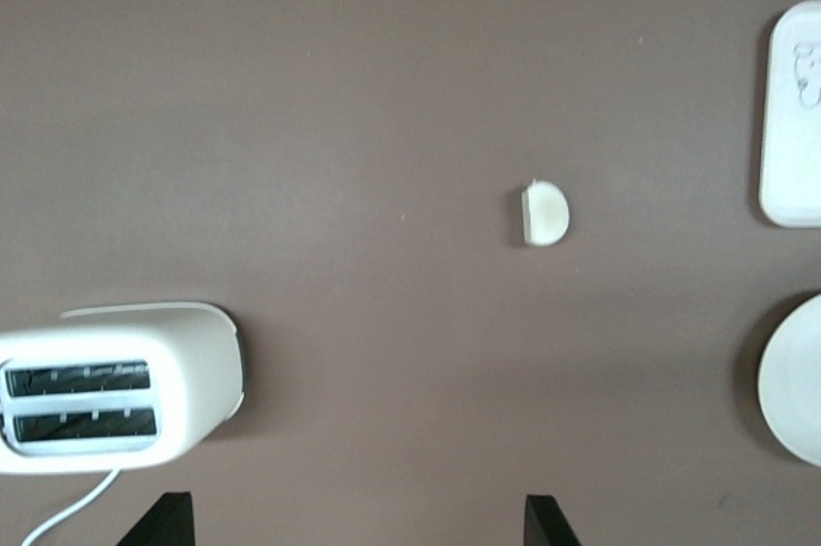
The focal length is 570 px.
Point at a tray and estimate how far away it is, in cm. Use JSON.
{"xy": [811, 164], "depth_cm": 58.4}
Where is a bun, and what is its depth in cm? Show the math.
Pixel: (548, 215)
Opposite edges: (545, 182), (545, 246)
Apparent size = 246 - 182 = 64 px
Actual size ≈ 6.6 cm
Depth = focal length · actual size / apparent size = 570 · 6.6 / 64 = 58.8 cm
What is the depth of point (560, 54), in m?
0.585
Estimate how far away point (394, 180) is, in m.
0.607
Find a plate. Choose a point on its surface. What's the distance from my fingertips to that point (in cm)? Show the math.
Where the fingertips would meet: pixel (358, 528), depth ≈ 16.4 cm
Plate: pixel (814, 379), depth ≈ 61.1 cm
Forward = object depth - fingertip depth = 61.1 - 16.4 = 44.7 cm
Right of the fingertips ≈ 47.1 cm
Down from the fingertips ≈ 0.8 cm
Total distance = √(forward² + right² + down²) = √(44.7² + 47.1² + 0.8²) = 64.9 cm
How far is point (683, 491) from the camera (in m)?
0.640
